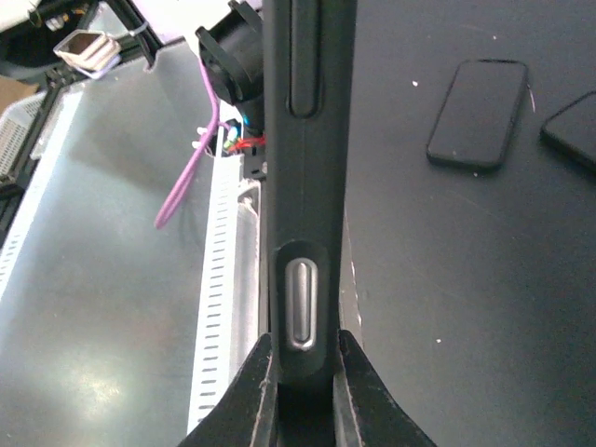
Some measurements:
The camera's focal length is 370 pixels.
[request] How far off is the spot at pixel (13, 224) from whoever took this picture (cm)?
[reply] 60.0
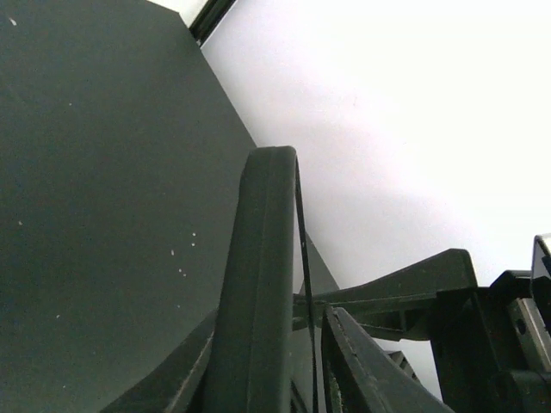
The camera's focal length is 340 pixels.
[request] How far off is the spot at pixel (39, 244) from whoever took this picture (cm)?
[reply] 27.5
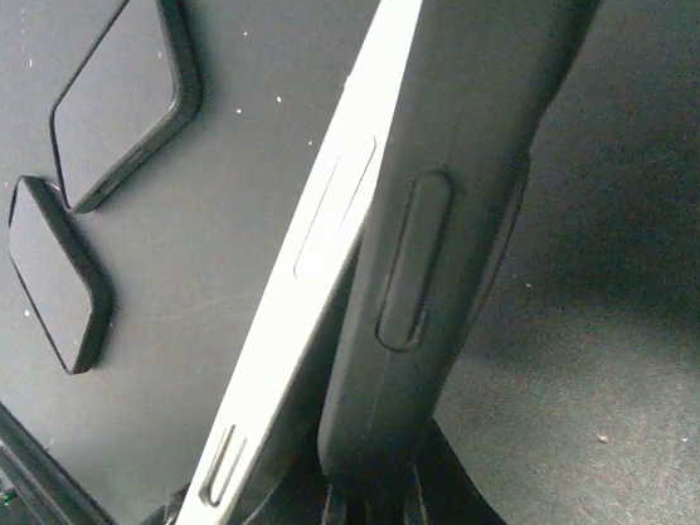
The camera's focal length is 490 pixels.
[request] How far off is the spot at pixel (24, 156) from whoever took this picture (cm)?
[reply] 39.0
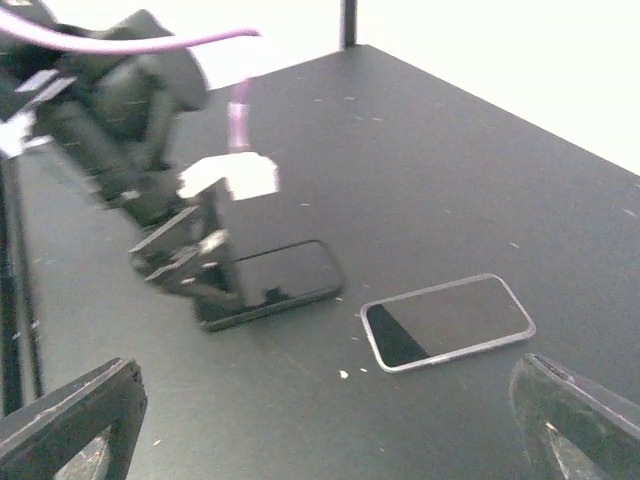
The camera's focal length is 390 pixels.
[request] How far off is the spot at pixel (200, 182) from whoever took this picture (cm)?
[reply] 32.7
